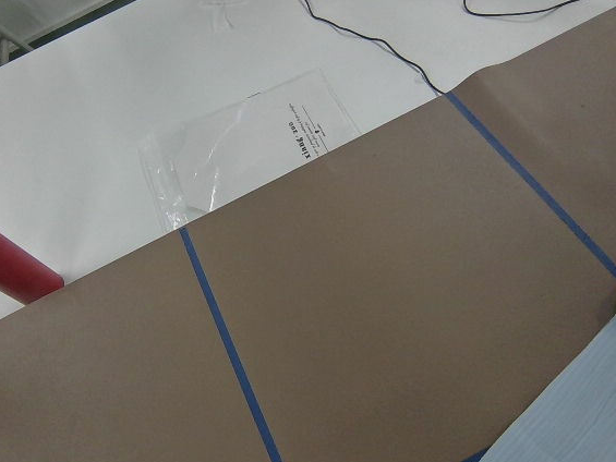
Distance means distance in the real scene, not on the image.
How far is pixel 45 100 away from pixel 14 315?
0.533m

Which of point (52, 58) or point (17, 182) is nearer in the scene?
point (17, 182)

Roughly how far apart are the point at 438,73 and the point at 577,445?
1.985ft

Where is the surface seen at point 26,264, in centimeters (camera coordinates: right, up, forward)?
(-39.2, -4.6, 69.6)

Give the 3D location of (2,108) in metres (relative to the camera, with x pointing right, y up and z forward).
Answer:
(-0.615, 0.247, 1.010)

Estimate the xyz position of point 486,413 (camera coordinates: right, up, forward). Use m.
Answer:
(0.173, -0.177, 0.490)

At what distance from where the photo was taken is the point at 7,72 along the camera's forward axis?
1.065m

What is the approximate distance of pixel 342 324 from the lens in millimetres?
560

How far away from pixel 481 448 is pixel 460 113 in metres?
0.412

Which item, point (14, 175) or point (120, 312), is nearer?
point (120, 312)

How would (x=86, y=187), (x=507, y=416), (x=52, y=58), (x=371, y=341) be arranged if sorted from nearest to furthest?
(x=507, y=416)
(x=371, y=341)
(x=86, y=187)
(x=52, y=58)

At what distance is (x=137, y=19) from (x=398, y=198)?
76.7 cm

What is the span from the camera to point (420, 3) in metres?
0.950

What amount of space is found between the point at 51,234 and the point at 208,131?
31.3 centimetres

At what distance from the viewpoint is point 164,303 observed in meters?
0.611

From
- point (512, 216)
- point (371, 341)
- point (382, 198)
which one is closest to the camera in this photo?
point (371, 341)

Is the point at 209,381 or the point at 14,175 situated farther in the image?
the point at 14,175

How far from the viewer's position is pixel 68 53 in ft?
3.474

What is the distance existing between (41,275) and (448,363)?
57.2 cm

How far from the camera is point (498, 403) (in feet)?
1.618

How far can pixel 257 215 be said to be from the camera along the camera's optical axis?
65.1 centimetres

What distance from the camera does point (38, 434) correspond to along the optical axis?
556 mm

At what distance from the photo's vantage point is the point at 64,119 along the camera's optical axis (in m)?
0.962
